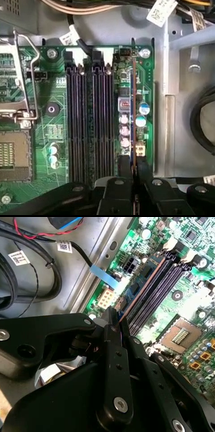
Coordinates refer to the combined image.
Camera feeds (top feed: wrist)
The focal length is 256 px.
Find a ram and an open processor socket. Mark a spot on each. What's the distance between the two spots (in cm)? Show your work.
Ram: pixel (133, 111), depth ≈ 19.5 cm
Open processor socket: pixel (5, 149), depth ≈ 20.2 cm
Gap in the image plane ≈ 10.6 cm
Depth gap = 20.2 − 19.5 = 0.7 cm
Total distance = √(gap in the image plane² + depth gap²) = √(10.6² + 0.7²) = 10.6 cm
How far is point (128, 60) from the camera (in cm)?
20.0
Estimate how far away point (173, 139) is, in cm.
22.0
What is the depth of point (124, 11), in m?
0.207
